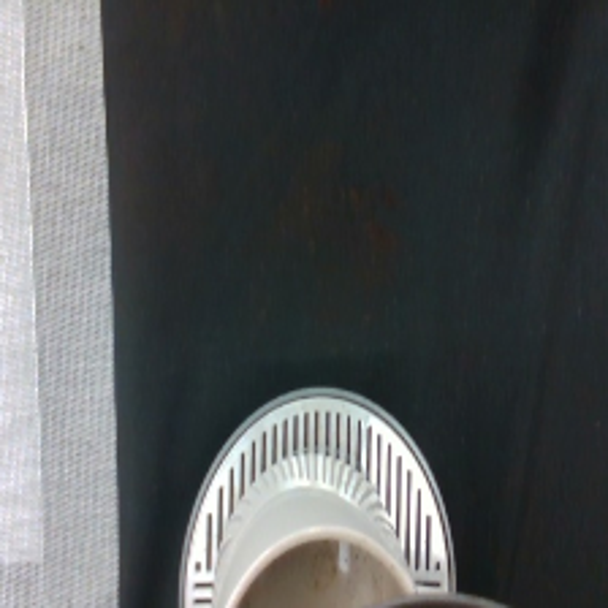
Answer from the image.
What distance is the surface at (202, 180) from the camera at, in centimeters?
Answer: approx. 37.5 centimeters
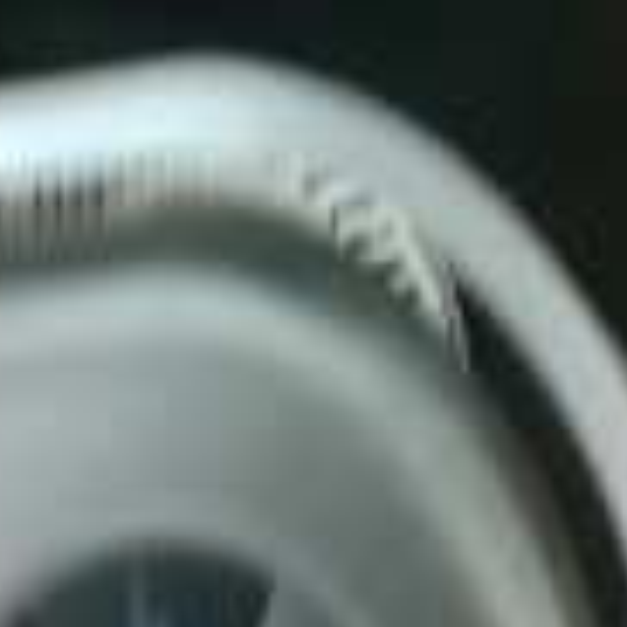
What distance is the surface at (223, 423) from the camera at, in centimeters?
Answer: approx. 18.1 centimeters
